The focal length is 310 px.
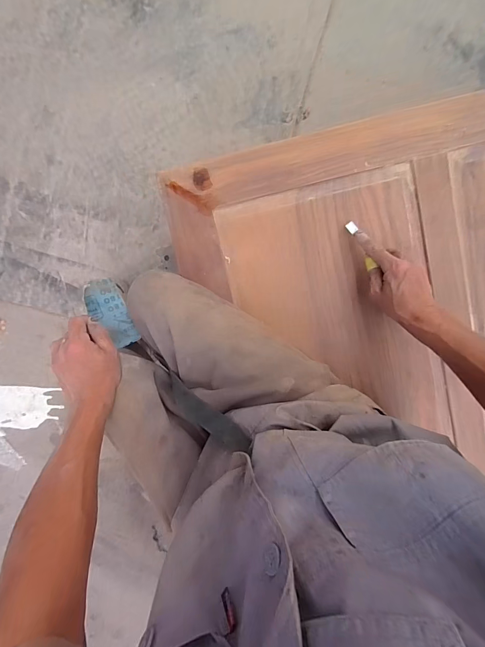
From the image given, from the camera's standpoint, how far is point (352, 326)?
1.813ft

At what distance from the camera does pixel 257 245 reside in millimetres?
540

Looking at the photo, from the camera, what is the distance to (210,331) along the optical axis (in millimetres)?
457

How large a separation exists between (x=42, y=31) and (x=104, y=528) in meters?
1.55

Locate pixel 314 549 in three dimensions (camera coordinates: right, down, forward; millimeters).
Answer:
(46, 145, 199)

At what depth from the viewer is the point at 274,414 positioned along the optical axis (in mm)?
396

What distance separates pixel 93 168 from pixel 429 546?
1.09 meters

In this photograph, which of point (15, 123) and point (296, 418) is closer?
point (296, 418)

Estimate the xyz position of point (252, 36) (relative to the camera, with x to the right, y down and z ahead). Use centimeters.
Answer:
(2.8, -82.9, 89.6)

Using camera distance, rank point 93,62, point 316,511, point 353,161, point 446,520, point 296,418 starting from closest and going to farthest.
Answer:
point 446,520 < point 316,511 < point 296,418 < point 353,161 < point 93,62

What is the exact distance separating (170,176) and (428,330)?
18.23 inches

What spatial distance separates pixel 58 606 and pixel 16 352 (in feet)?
3.06

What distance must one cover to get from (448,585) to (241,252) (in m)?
0.47

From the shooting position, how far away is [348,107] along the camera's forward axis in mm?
926

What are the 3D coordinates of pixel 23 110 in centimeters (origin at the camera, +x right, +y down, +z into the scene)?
(-63.1, -61.4, 89.4)

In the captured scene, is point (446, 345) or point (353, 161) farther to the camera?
point (353, 161)

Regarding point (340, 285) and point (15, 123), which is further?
point (15, 123)

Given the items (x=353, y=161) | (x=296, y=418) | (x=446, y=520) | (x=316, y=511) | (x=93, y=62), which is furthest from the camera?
(x=93, y=62)

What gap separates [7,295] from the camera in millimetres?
970

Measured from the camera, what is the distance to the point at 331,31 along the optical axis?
2.988 ft

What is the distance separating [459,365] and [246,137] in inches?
33.12

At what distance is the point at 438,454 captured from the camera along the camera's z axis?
22.8 centimetres

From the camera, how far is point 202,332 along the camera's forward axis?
1.497 feet
